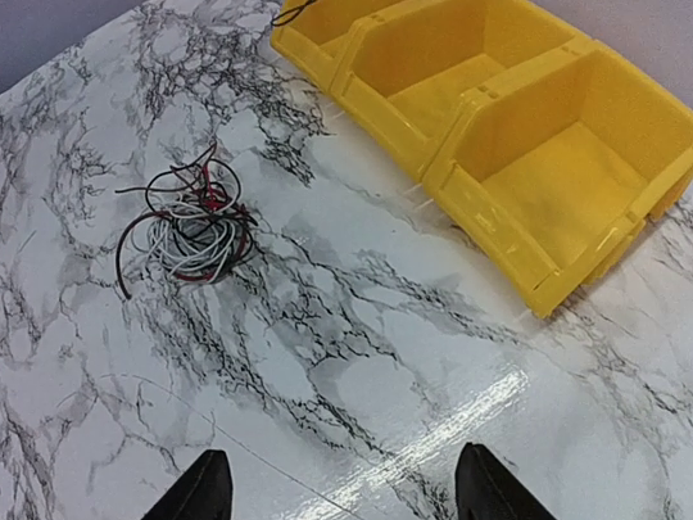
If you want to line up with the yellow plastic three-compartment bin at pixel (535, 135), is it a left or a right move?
right
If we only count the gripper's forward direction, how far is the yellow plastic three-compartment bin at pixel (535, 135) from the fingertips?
10.0 in
